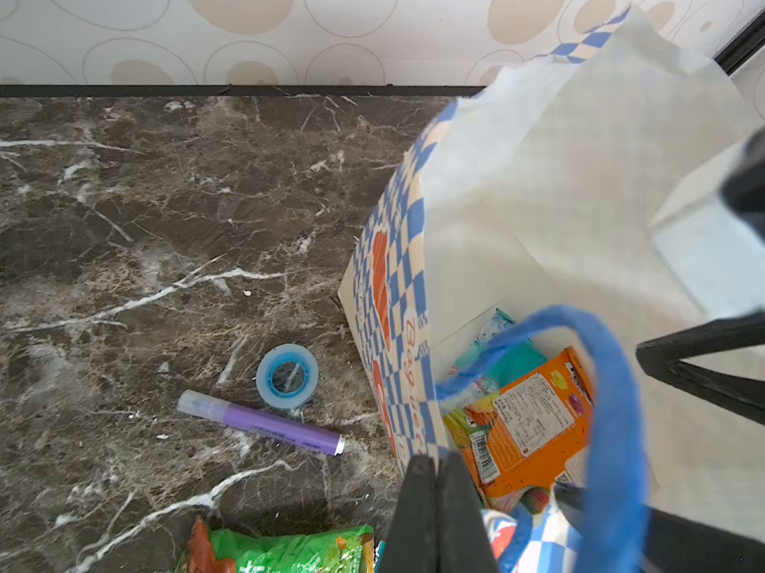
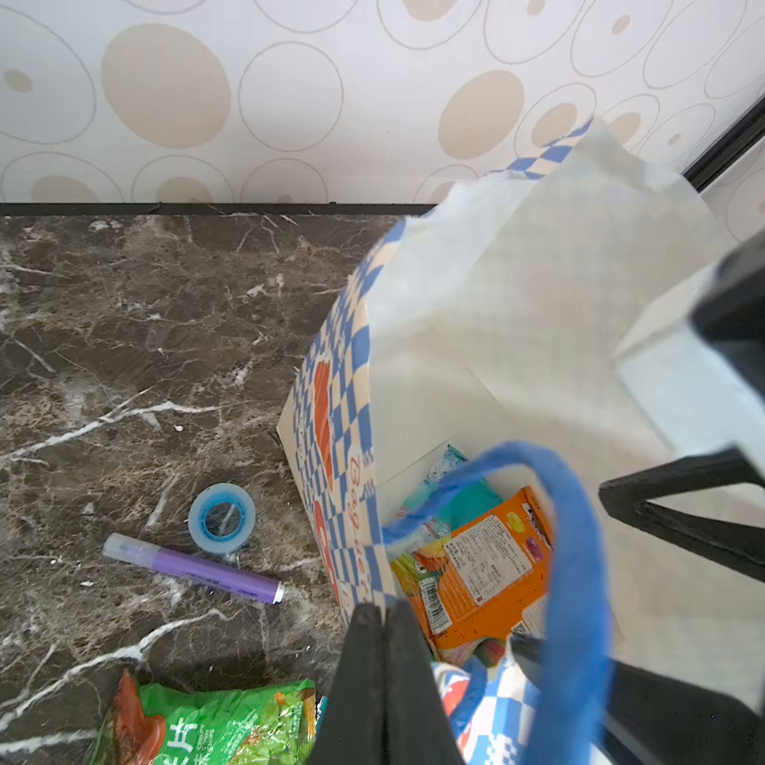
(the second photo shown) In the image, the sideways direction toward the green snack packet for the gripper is left.
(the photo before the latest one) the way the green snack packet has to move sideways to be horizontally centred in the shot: right.
